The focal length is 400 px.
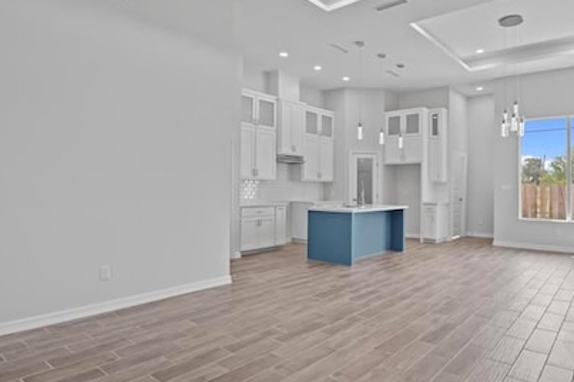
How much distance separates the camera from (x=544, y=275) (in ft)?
16.2

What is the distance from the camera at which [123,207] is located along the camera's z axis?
4.07 metres

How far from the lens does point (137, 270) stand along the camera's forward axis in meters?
4.17

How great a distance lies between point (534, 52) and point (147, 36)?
6237 millimetres

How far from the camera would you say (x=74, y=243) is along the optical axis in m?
3.77

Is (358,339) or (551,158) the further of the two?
(551,158)

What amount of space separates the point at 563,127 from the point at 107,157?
297 inches

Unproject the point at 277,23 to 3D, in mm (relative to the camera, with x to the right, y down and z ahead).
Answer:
(-107, -2362, 5606)

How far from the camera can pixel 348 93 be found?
9.04 metres

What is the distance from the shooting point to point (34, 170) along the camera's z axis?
3.55 metres

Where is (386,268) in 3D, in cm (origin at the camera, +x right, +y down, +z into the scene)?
(145, 111, 555)

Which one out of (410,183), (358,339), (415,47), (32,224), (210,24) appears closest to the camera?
(358,339)

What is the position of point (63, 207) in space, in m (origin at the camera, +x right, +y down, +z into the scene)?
(-1.90, 0.14, 3.70)

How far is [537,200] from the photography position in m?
7.18

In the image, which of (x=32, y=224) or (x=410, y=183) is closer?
(x=32, y=224)

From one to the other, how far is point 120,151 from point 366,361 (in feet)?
9.72

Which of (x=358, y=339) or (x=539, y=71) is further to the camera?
(x=539, y=71)

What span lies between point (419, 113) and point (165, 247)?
6.26m

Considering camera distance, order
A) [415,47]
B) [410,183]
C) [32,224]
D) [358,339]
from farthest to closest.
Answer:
1. [410,183]
2. [415,47]
3. [32,224]
4. [358,339]

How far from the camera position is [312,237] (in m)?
6.38

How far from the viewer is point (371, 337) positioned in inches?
120

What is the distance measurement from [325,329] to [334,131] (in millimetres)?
6477

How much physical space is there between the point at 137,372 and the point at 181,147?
2.46 metres
